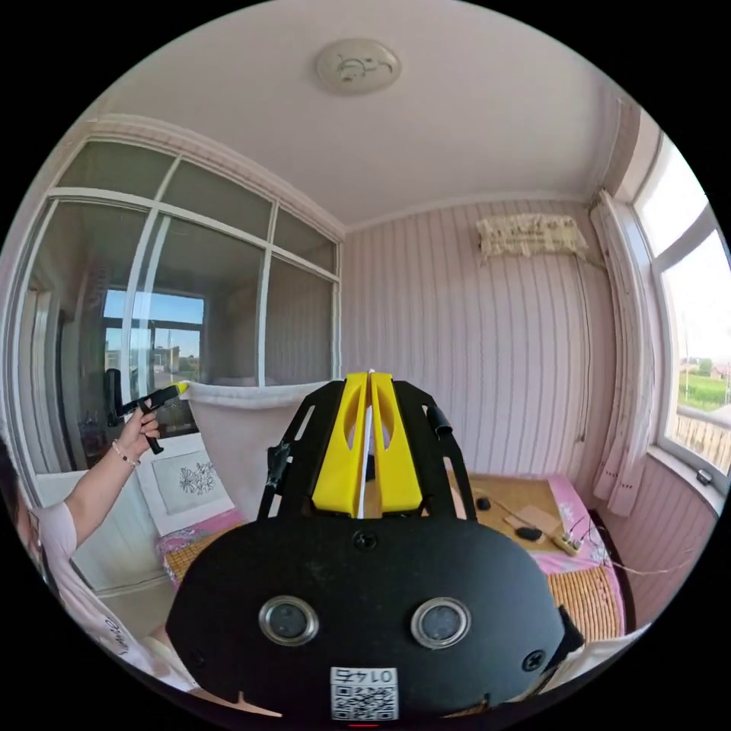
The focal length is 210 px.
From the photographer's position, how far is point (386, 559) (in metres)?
0.040

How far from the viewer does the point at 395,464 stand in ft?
0.226

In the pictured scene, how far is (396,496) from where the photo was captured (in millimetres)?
60

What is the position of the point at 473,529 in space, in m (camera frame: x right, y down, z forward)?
(0.029, 0.042, 0.044)

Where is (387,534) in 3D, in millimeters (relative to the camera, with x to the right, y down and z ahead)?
(6, 41, 45)

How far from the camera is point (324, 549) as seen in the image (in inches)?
1.64

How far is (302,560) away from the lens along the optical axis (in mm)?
39

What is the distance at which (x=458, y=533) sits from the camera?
4.3cm

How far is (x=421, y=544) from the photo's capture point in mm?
42

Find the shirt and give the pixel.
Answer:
(236,434)

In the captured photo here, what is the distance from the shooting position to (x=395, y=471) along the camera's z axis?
67mm

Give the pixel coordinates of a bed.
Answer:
(579, 579)
